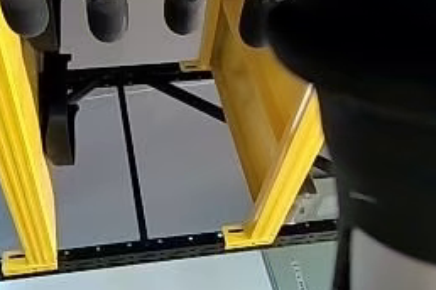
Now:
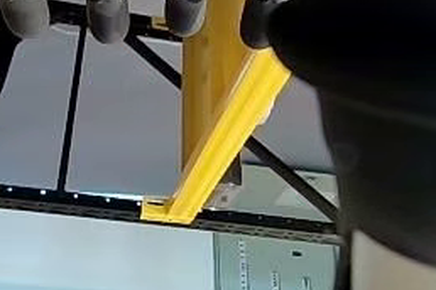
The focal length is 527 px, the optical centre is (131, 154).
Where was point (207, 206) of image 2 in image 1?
[287, 221]
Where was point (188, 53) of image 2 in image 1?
[221, 83]
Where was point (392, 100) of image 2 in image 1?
on the gripper
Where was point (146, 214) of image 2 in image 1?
[229, 244]
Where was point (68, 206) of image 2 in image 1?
[156, 252]
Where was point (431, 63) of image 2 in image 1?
on the gripper
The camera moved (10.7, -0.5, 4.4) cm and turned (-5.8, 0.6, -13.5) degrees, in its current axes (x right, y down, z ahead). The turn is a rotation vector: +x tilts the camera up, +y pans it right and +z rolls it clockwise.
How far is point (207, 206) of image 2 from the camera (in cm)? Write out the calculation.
Match in image 1: (287, 221)
Lens distortion: small
Corrected for the turn = (287, 221) rotated by (5.8, -0.6, 13.5) degrees = (266, 201)
Disparity in x = 266 − 207 = 59 px
Pixels from centre = 266 − 131 = 135 px
Depth = (focal length × move right − pixels from centre × move ahead) / disparity = (527 × 10.7 − 135 × 4.4) / 59 = (5638.9 − 594) / 59 = 5044.9 / 59 = 85.5 cm
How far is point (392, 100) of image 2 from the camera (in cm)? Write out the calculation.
Match in image 1: it moves with the camera, so can't triangulate
Depth ≈ 5.5 cm
